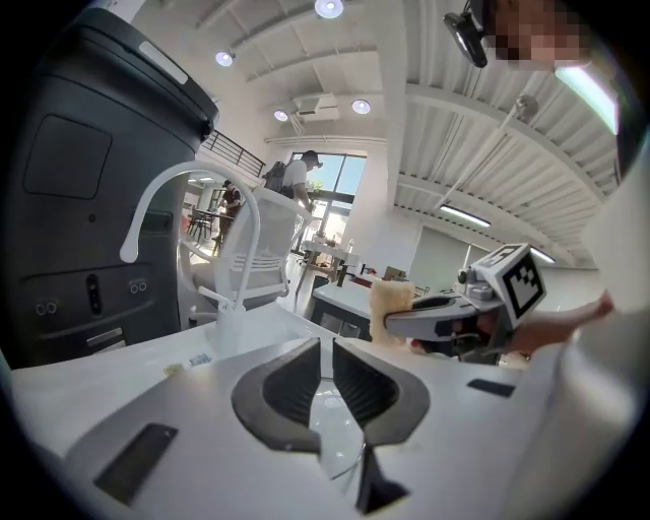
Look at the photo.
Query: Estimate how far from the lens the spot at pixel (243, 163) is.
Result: 482 cm
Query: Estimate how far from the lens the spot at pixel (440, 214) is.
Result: 361 cm
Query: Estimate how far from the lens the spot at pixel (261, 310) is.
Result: 46 cm
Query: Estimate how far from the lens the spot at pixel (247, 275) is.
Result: 28 cm
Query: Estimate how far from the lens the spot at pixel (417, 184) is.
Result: 258 cm
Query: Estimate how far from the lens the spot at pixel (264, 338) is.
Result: 37 cm
